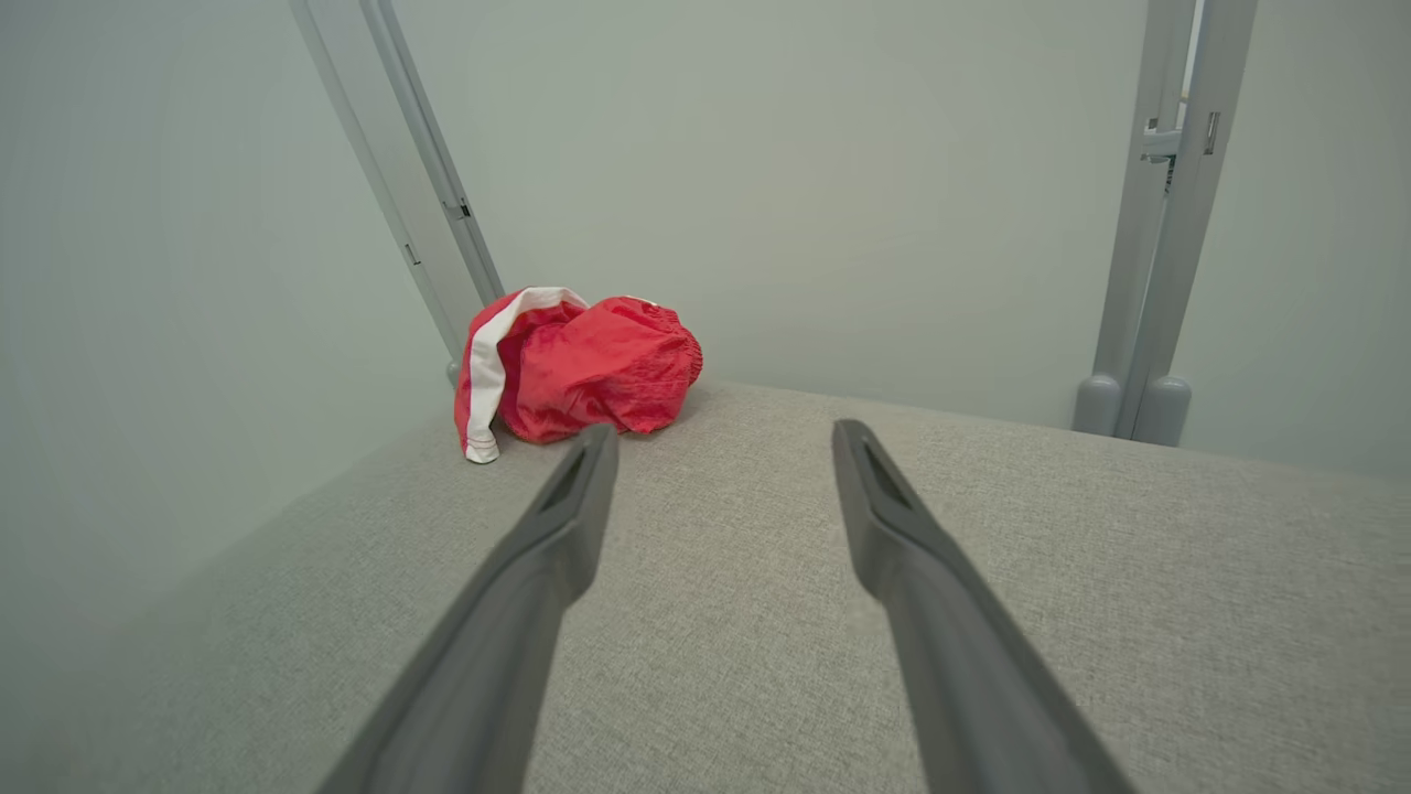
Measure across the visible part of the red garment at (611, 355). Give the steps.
True span ≈ 18.8 cm
Edges: (459, 383), (694, 340)
Span in pixels = √((694 - 459)² + (383 - 340)²) = 239 px
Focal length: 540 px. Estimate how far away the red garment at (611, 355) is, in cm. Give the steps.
Distance = focal length × true span / span in pixels = 540 × 18.8 / 239 = 42.5 cm
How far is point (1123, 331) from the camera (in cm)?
49.8
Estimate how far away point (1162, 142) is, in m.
0.399
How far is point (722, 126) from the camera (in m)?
0.575
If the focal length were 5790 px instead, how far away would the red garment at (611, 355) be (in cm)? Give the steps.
Distance = focal length × true span / span in pixels = 5790 × 18.8 / 239 = 455.4 cm
